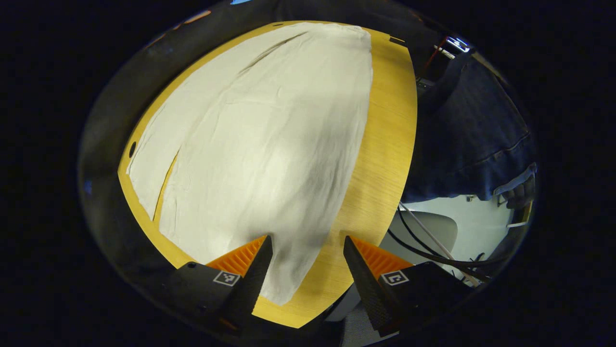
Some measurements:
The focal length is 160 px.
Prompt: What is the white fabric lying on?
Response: A yellowish wooden surface

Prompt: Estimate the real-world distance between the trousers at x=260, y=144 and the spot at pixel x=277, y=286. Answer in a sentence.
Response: A string stretched from the trousers at x=260, y=144 to the spot at pixel x=277, y=286 would measure 19.5 centimeters.

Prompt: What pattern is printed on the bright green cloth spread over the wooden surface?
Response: The cloth is white rather than green, and it looks plain.

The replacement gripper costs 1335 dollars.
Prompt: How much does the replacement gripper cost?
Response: 1335 dollars

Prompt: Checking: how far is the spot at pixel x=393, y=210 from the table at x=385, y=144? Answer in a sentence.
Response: In the real scene, the spot at pixel x=393, y=210 and the table at x=385, y=144 are separated by 8.3 centimeters, point to point.

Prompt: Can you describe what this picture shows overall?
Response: A wide, round fisheye view looks down past two gripper fingers with orange ribbed pads. Below them is a yellowish wooden surface largely covered by wrinkled white cloth. Dark blue denim clothing and some dark cables are visible off to the right.

